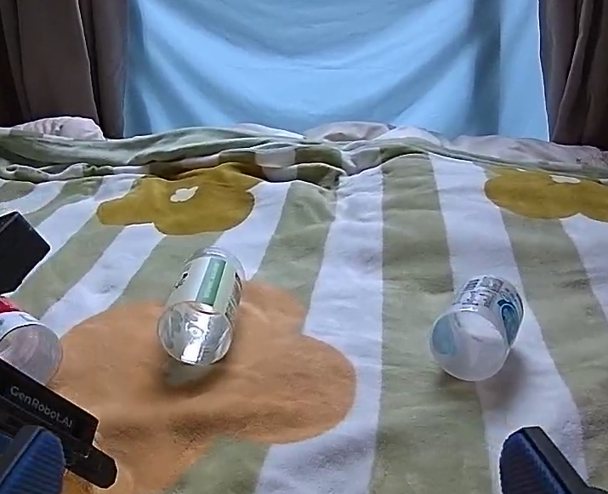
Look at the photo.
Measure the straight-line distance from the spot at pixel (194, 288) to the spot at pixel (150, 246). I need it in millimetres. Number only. 241
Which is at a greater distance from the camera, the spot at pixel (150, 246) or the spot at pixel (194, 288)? spot at pixel (150, 246)
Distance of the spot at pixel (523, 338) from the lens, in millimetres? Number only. 424
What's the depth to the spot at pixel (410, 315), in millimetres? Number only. 475
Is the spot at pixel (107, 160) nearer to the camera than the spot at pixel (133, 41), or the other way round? spot at pixel (107, 160)
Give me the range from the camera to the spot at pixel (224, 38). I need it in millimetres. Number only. 1263
